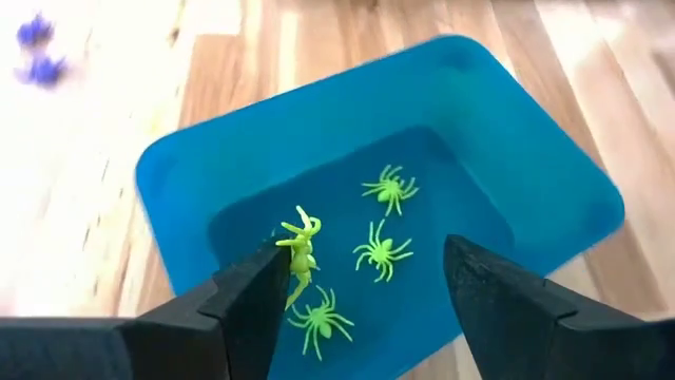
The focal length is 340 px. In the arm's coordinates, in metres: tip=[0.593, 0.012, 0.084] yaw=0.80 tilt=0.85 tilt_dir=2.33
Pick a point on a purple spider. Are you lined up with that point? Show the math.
Purple spider: at (34, 33)
Spot straight below the gripper: (352, 304)
Error right in the image ≈ -0.233 m
Error up in the image ≈ 0.189 m
Image right, in the arm's axes = (cos(yaw), sin(yaw)) = (cos(0.80), sin(0.80)) = (0.697, 0.717)
Image up, in the arm's axes = (-sin(yaw), cos(yaw)) = (-0.717, 0.697)
Move = error right × image right + error up × image up = -0.233 × (0.697, 0.717) + 0.189 × (-0.717, 0.697) = (-0.298, -0.035) m
Target = tip + move = (0.593, 0.012) + (-0.298, -0.035) = (0.295, -0.023) m
Distance to move = √((-0.298)² + (-0.035)²) = 0.300 m
Lined up (within 0.02 m)? 0.300 ≥ 0.02, so no
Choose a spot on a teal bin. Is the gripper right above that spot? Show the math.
Teal bin: at (427, 111)
Spot straight below the gripper: (352, 304)
Error right in the image ≈ 0.050 m
Error up in the image ≈ 0.119 m
Image right, in the arm's axes = (cos(yaw), sin(yaw)) = (cos(0.80), sin(0.80)) = (0.697, 0.717)
Image up, in the arm's axes = (-sin(yaw), cos(yaw)) = (-0.717, 0.697)
Move = error right × image right + error up × image up = 0.050 × (0.697, 0.717) + 0.119 × (-0.717, 0.697) = (-0.050, 0.119) m
Target = tip + move = (0.593, 0.012) + (-0.050, 0.119) = (0.543, 0.131) m
Distance to move = √((-0.050)² + 0.119²) = 0.129 m
Lined up (within 0.02 m)? 0.129 ≥ 0.02, so no
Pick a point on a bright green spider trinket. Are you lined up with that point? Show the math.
Bright green spider trinket: at (390, 190)
Spot straight below the gripper: (352, 304)
Error right in the image ≈ 0.024 m
Error up in the image ≈ 0.068 m
Image right, in the arm's axes = (cos(yaw), sin(yaw)) = (cos(0.80), sin(0.80)) = (0.697, 0.717)
Image up, in the arm's axes = (-sin(yaw), cos(yaw)) = (-0.717, 0.697)
Move = error right × image right + error up × image up = 0.024 × (0.697, 0.717) + 0.068 × (-0.717, 0.697) = (-0.032, 0.065) m
Target = tip + move = (0.593, 0.012) + (-0.032, 0.065) = (0.561, 0.077) m
Distance to move = √((-0.032)² + 0.065²) = 0.072 m
Lined up (within 0.02 m)? 0.072 ≥ 0.02, so no
